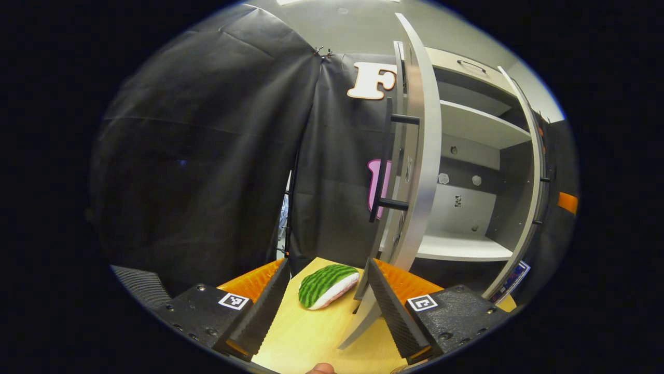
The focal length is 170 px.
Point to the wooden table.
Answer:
[306,340]

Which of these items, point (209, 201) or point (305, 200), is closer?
point (209, 201)

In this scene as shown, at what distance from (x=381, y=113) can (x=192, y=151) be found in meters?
0.724

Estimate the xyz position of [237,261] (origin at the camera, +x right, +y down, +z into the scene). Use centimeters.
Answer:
(-31.7, 27.3, 45.1)

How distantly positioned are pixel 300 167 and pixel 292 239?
369 mm

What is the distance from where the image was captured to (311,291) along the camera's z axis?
0.419 metres

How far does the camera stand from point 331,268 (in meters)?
0.519

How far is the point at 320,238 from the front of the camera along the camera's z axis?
0.790 m

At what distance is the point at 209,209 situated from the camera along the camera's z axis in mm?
349

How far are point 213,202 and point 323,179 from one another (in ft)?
1.553

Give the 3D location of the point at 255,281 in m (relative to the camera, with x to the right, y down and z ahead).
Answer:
(-0.052, 0.072, 0.089)

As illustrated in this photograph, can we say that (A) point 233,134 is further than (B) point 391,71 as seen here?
No

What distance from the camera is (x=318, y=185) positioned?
0.725 meters

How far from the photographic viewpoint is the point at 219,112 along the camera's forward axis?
0.323 metres

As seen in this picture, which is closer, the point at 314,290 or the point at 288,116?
the point at 314,290

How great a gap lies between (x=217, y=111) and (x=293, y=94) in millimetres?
339

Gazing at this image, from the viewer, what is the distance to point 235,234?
0.434 meters

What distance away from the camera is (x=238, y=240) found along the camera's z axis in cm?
45.0
